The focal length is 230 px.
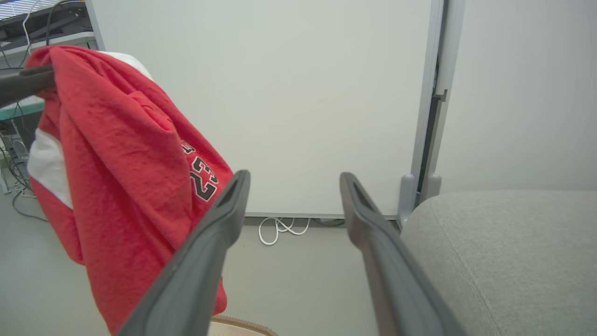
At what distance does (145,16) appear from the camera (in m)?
0.644

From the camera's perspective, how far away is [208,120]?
0.752 metres

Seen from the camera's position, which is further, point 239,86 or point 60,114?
point 239,86

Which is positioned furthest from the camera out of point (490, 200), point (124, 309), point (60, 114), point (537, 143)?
point (537, 143)

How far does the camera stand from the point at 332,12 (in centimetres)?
57.6

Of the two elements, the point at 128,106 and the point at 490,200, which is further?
the point at 490,200

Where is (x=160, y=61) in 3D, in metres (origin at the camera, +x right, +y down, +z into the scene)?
(-0.419, -0.328, 0.692)

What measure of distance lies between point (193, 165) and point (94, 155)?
71 millimetres

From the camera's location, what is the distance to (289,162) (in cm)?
77.2

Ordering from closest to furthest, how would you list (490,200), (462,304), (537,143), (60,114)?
(60,114) → (462,304) → (490,200) → (537,143)

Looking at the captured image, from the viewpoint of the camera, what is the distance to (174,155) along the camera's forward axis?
165 millimetres

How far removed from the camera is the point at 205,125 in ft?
2.494

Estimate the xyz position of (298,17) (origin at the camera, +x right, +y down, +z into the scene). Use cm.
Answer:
(0.9, -39.3, 59.1)

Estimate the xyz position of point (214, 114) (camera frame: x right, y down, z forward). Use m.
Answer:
(-0.263, -0.172, 0.739)

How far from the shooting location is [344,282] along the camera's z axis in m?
0.662

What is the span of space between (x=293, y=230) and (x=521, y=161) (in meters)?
0.775

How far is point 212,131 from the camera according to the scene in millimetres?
766

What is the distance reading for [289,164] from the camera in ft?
2.542

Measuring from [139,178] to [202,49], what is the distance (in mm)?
643

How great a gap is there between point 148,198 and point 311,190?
0.673 meters

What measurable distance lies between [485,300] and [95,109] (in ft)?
1.315

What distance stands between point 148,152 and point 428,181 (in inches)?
30.71
